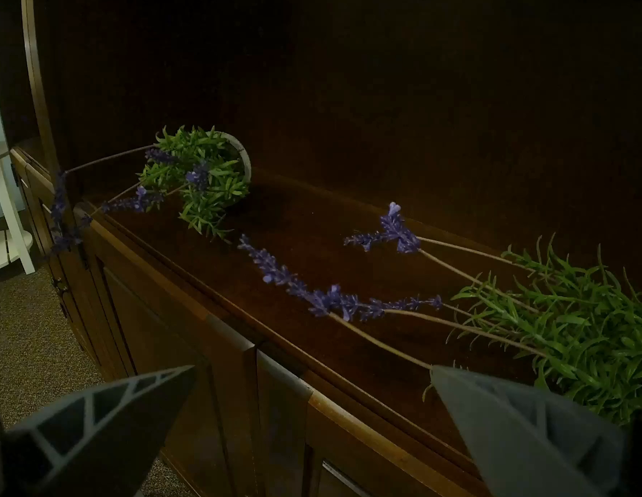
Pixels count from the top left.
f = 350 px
If I'm looking through this camera, how far away is pixel (357, 363)? Answer in a sentence.

It's 24.8 centimetres away.

Pixel (459, 233) is how far from the camera? Answer in a sentence.

Its depth is about 44.0 centimetres.

distance camera pixel (397, 278)
Tell me briefly.

Roughly 34.9 centimetres.

camera to pixel (418, 2) distance pls
Answer in a sentence.

I'd estimate 37.3 centimetres.

